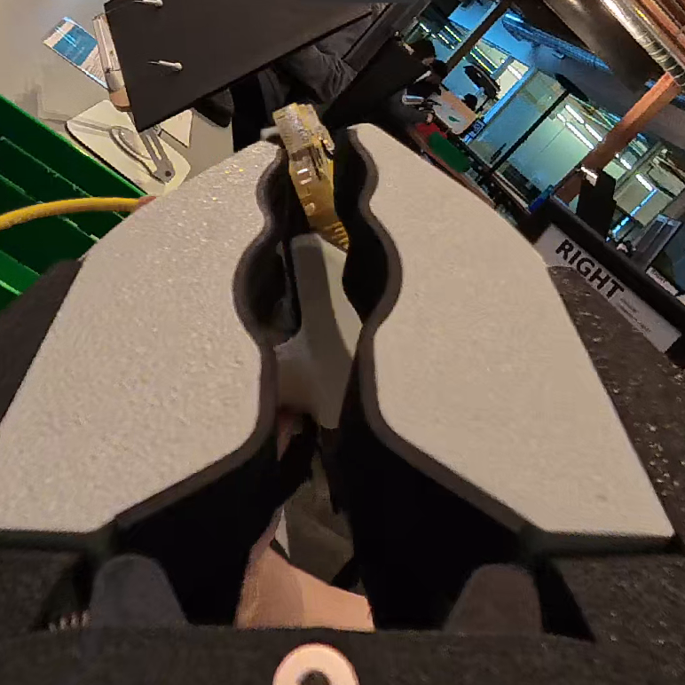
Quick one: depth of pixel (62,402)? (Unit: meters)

0.077 meters.

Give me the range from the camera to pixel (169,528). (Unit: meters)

0.071 meters.

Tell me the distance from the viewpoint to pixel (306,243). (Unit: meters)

0.140 meters.

